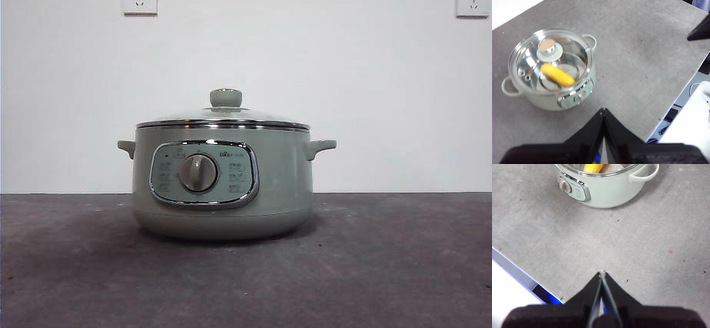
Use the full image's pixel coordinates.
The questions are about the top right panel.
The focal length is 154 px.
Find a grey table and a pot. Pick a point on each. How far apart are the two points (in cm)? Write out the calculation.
Grey table: at (644, 68), depth ≈ 61.4 cm
Pot: at (543, 100), depth ≈ 43.5 cm
Offset across the image ≈ 35.0 cm
Depth offset = 61.4 - 43.5 = 17.9 cm
Straight-line distance = sqrt(offset across the image^2 + depth offset^2) = sqrt(35.0^2 + 17.9^2) = 39.3 cm
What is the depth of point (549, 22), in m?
0.73
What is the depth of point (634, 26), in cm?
72.3
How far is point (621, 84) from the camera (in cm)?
57.9
